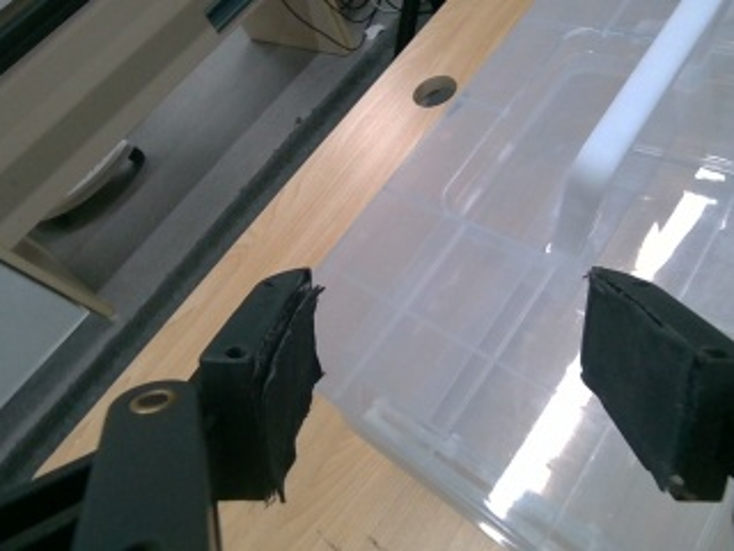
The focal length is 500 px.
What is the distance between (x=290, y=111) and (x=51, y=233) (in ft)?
3.180

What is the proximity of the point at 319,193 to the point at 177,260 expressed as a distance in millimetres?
1113

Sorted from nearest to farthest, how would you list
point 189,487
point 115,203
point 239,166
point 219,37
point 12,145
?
point 189,487 → point 12,145 → point 219,37 → point 239,166 → point 115,203

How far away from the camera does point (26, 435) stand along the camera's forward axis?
53.46 inches

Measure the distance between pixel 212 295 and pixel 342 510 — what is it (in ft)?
0.829

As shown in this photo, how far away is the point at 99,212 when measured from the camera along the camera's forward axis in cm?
179.9

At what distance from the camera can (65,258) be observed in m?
1.725

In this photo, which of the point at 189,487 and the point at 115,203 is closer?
the point at 189,487

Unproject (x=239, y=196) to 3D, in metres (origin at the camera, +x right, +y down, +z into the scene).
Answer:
(-0.389, -0.244, 1.561)

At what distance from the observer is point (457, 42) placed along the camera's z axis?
22.33 inches

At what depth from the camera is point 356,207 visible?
49.1cm

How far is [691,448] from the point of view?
70 mm

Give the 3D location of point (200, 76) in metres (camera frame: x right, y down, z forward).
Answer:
(-0.670, -0.805, 2.055)

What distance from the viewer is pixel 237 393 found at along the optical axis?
72 mm

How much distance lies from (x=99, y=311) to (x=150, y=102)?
1.958 feet

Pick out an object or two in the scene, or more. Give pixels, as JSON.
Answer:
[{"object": "box lid", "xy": [654, 173]}]

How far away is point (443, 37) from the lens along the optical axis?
58.2cm

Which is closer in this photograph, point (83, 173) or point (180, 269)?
point (83, 173)
